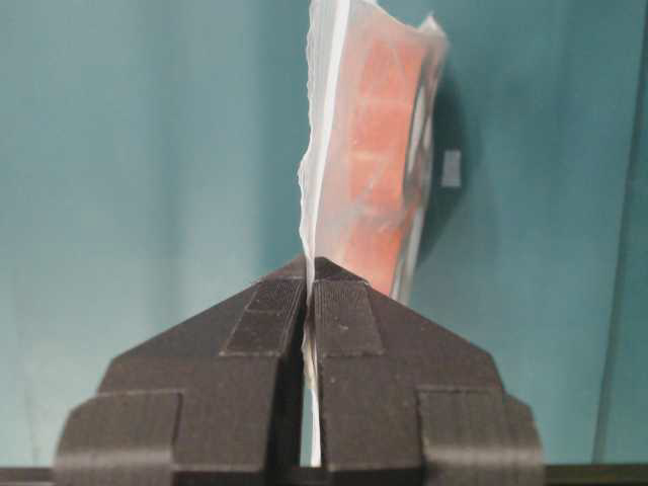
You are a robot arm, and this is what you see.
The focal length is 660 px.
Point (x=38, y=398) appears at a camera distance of 40.7 centimetres.
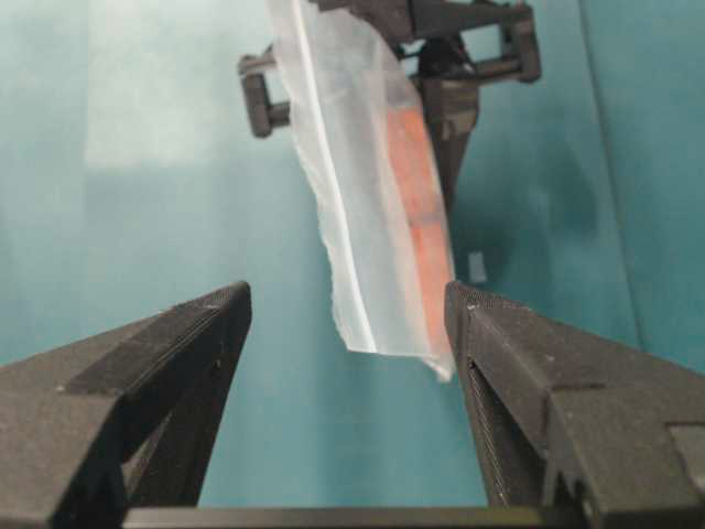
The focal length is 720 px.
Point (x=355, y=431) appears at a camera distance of 40.2 centimetres.
